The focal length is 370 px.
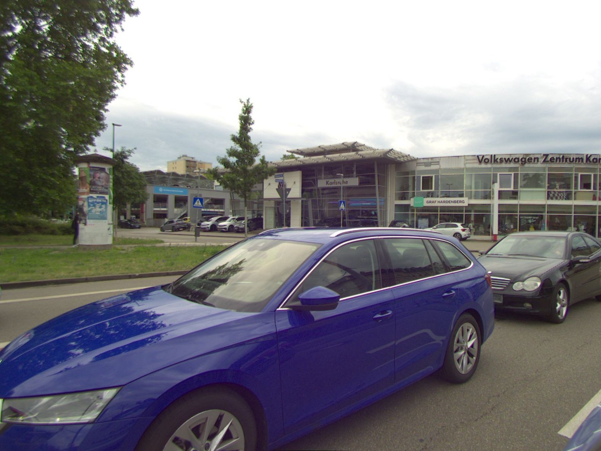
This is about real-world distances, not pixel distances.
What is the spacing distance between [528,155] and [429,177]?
9705 millimetres

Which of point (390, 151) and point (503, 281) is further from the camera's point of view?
point (390, 151)

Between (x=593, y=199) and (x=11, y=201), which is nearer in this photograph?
(x=11, y=201)

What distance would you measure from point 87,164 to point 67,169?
10202 mm

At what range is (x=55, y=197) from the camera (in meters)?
22.2

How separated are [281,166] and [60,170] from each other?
831 inches

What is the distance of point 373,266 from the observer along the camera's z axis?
4.25m

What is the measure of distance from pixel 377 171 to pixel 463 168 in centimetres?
808

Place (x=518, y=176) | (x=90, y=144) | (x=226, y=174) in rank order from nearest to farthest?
(x=226, y=174)
(x=90, y=144)
(x=518, y=176)

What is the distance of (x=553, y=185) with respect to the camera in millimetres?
31710

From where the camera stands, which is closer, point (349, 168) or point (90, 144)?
point (90, 144)

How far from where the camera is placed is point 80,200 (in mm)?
16919

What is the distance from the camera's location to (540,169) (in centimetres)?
3220

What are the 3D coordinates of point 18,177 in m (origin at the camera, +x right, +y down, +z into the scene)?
(-17.55, -2.85, 23.71)

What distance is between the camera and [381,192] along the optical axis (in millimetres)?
37361

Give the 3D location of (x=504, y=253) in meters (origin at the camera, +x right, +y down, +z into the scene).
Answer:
(3.71, 0.50, 6.68)

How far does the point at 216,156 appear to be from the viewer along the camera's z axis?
56.8 feet

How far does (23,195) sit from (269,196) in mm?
23354

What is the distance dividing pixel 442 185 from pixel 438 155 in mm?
5057

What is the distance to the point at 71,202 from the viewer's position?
22.8 meters

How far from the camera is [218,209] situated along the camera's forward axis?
79.1 m

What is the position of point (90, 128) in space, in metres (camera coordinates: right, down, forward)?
(-13.89, -6.17, 25.01)

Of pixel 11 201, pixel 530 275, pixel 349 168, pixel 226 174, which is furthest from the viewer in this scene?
pixel 349 168
